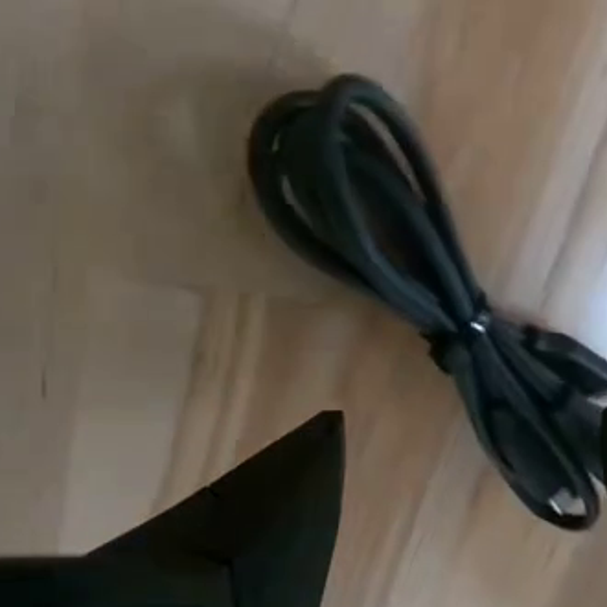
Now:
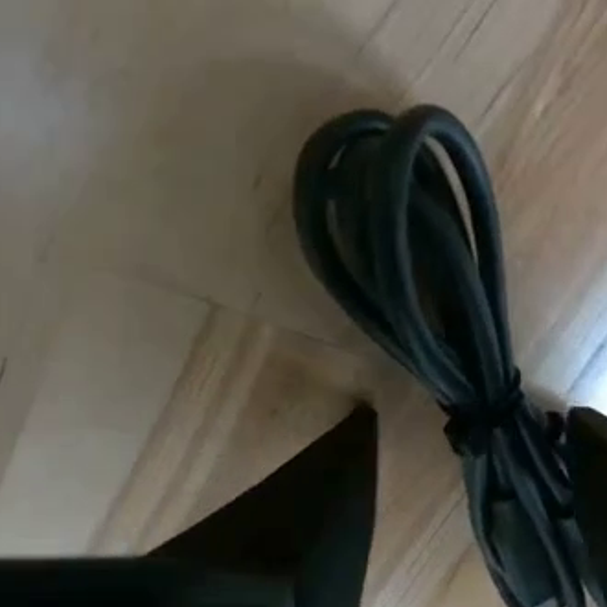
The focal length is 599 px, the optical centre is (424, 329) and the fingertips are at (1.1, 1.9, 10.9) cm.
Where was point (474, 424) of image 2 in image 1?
[455, 345]
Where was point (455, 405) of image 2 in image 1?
[433, 333]
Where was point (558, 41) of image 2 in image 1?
[444, 6]
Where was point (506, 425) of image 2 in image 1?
[484, 341]
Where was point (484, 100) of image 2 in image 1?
[397, 65]
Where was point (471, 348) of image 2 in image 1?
[436, 280]
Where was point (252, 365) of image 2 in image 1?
[255, 333]
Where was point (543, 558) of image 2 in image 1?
[546, 453]
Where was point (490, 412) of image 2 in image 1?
[466, 333]
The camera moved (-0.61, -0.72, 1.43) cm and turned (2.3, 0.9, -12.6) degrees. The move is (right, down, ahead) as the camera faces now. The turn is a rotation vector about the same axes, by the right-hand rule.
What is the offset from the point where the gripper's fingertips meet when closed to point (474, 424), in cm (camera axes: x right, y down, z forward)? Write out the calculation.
Same point in image 1: (455, 345)
Lens distortion: small
Corrected for the turn = (455, 345) rotated by (-2.3, -0.9, 12.6) degrees = (439, 374)
Shift in y = 374 - 424 = -50 px
Pixels from centre = 374 - 329 = 45 px
Depth = (focal length × move down - pixels from centre × move ahead) / shift = (599 × (-0.72) - 45 × 1.43) / (-50) = (-431.28 - 64.35) / (-50) = -495.63 / (-50) = 9.9 cm
Right of the camera = (x - centre x) × depth / focal length = (474 - 424) × 9.9 / 599 = 0.8 cm
Down from the camera = (y - centre y) × depth / focal length = (424 - 329) × 9.9 / 599 = 1.6 cm
Offset = (right, down, depth) - fingertips = (0.8, 1.6, 9.9) - (1.1, 1.9, 10.9) = (-0.3, -0.3, -1.0) cm
Between the fingers? yes
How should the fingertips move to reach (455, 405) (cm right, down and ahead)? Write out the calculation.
Same point in image 1: (433, 333)
Lens distortion: small
Corrected for the turn = (433, 333) rotated by (-2.3, -0.9, 12.6) degrees = (420, 358)
Shift in y = 358 - 405 = -47 px
Pixels from centre = 358 - 329 = 29 px
Depth = (focal length × move down - pixels from centre × move ahead) / shift = (599 × (-0.72) - 29 × 1.43) / (-47) = (-431.28 - 41.47) / (-47) = -472.75 / (-47) = 10.1 cm
Right of the camera = (x - centre x) × depth / focal length = (455 - 424) × 10.1 / 599 = 0.5 cm
Down from the camera = (y - centre y) × depth / focal length = (405 - 329) × 10.1 / 599 = 1.3 cm
Offset = (right, down, depth) - fingertips = (0.5, 1.3, 10.1) - (1.1, 1.9, 10.9) = (-0.6, -0.6, -0.8) cm
Between the fingers? yes
